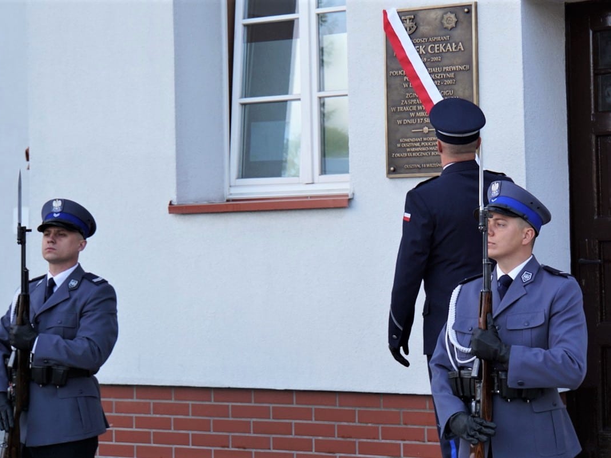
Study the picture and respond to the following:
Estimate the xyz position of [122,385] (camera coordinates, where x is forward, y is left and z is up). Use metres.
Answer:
(6.41, 1.11, -0.95)

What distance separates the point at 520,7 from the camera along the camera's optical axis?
543cm

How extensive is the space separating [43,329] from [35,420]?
0.40m

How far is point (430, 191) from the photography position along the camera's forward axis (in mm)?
4454

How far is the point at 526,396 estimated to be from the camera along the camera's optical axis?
3533 millimetres

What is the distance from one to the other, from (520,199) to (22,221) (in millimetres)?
2404

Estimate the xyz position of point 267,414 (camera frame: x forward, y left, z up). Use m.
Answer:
(6.05, 0.22, -1.07)

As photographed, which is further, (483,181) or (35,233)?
(35,233)

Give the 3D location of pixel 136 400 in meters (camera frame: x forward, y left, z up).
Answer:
(6.38, 1.02, -1.03)

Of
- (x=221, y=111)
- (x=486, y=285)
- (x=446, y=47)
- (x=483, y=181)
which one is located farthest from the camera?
(x=221, y=111)

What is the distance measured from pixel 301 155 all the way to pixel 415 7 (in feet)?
3.90

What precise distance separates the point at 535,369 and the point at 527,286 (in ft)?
1.09

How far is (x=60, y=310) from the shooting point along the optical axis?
467cm

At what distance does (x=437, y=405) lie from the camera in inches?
144

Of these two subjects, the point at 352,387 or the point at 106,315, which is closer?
the point at 106,315

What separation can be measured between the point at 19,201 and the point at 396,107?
2.09 metres

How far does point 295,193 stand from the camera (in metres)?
6.34

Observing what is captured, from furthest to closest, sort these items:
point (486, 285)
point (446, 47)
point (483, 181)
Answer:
point (446, 47), point (483, 181), point (486, 285)

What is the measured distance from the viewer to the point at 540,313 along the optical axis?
3564mm

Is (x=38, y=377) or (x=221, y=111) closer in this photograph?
(x=38, y=377)

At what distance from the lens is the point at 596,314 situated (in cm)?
567

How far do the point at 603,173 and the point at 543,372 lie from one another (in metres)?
2.57

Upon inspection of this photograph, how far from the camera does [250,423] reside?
6099mm
